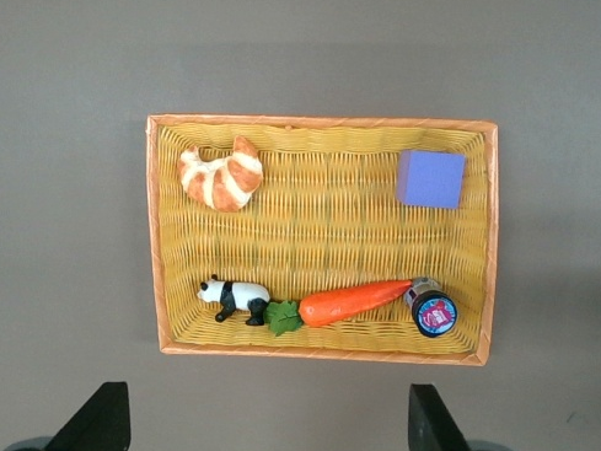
fingertip move to the croissant toy: left 7.9 cm, then up 8.4 cm, then forward 40.1 cm
